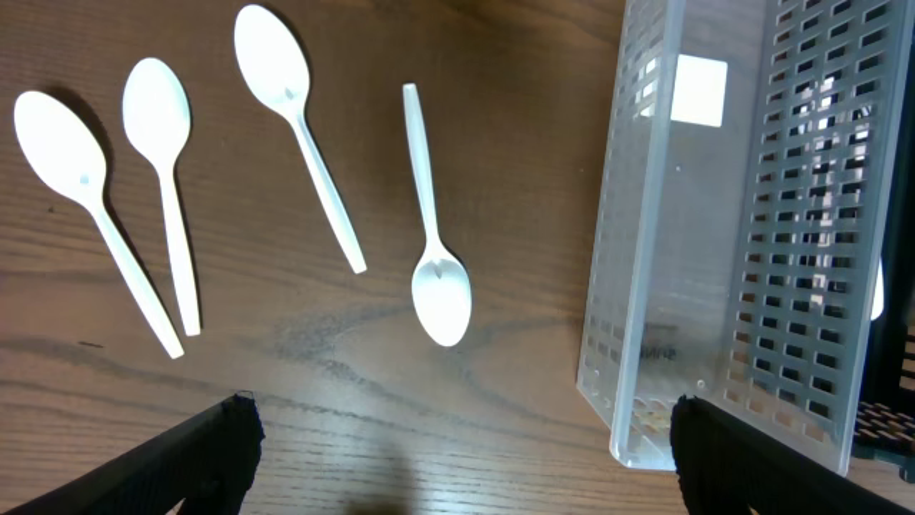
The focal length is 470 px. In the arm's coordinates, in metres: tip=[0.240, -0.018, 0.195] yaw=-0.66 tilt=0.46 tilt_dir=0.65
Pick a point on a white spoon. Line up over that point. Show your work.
White spoon: at (439, 276)
Spot straight below the gripper: (417, 307)
Error right in the picture ≈ 0.014 m
Error up in the picture ≈ 0.020 m
Picture right, in the arm's axes = (cos(yaw), sin(yaw)) = (cos(-0.66), sin(-0.66)) = (0.790, -0.613)
Picture up, in the arm's axes = (-sin(yaw), cos(yaw)) = (0.613, 0.790)
Move = error right × picture right + error up × picture up = 0.014 × (0.790, -0.613) + 0.020 × (0.613, 0.790) = (0.023, 0.007) m
New position = tip + move = (0.240, -0.018) + (0.023, 0.007) = (0.263, -0.011) m
Length of the move = √(0.023² + 0.007²) = 0.024 m
Lined up to begin with (within 0.02 m)? 0.024 ≥ 0.02, so no
